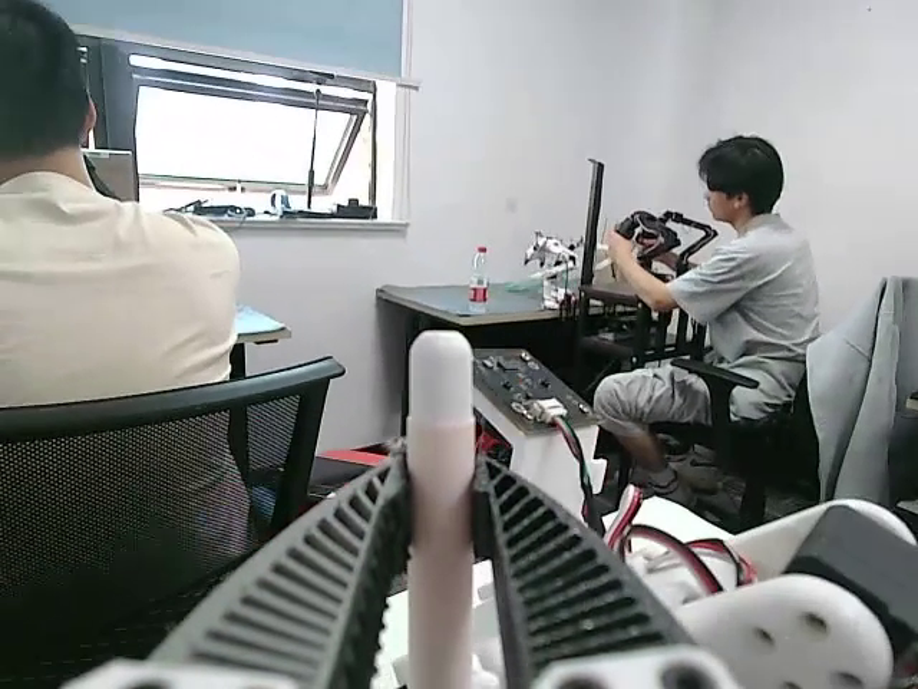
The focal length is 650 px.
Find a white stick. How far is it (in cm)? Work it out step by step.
Pixel: (441, 388)
Opposite edges: (412, 510), (469, 509)
Span in pixels = sqrt((469 - 412)^2 + (510 - 509)^2) = 57 px
Real span: about 1.1 cm
Depth = focal length * real span / span in pixels = 650 * 1.1 / 57 = 12.5 cm
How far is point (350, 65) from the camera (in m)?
2.244
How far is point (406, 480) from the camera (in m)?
0.125
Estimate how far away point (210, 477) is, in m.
0.692
